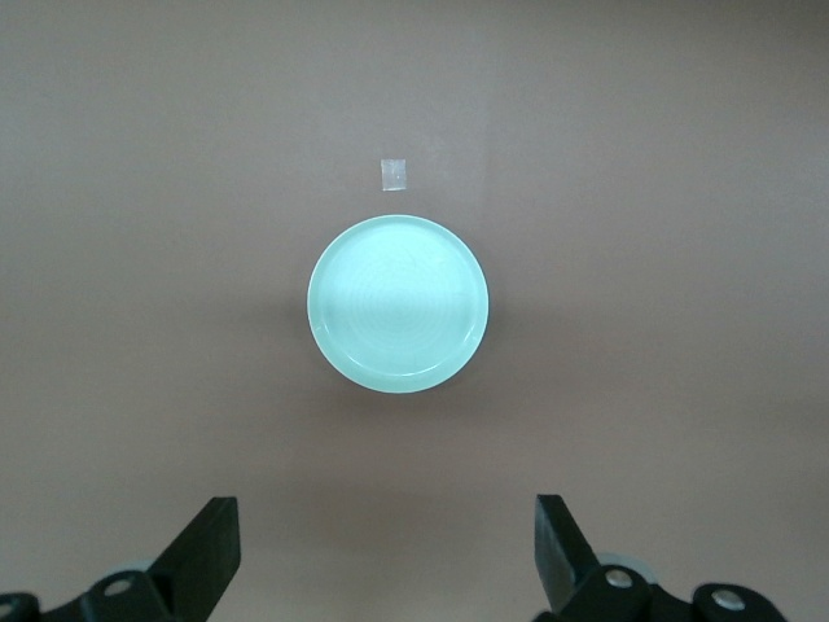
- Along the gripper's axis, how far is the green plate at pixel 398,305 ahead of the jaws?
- 36.7 cm.
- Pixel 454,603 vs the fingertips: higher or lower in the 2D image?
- Lower.
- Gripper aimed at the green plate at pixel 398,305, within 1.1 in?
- No.
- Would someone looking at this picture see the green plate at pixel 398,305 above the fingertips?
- Yes.
